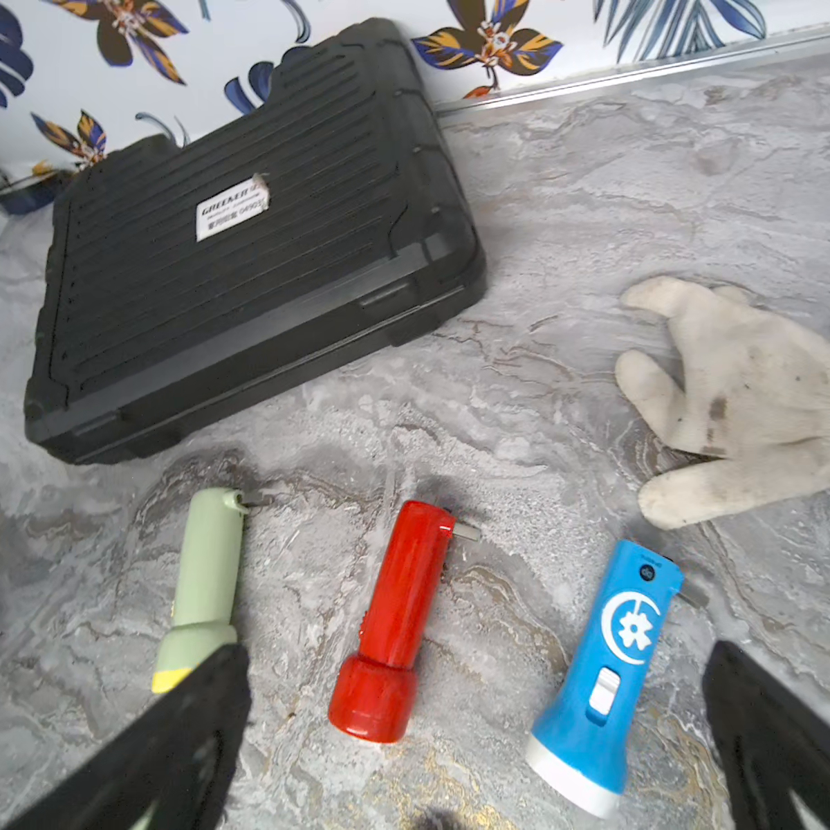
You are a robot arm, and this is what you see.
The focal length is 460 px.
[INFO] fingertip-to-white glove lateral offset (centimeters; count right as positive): 16.4
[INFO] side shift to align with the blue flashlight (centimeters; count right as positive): 6.5
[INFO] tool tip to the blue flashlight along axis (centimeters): 9.5
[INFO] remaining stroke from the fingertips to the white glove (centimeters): 18.3
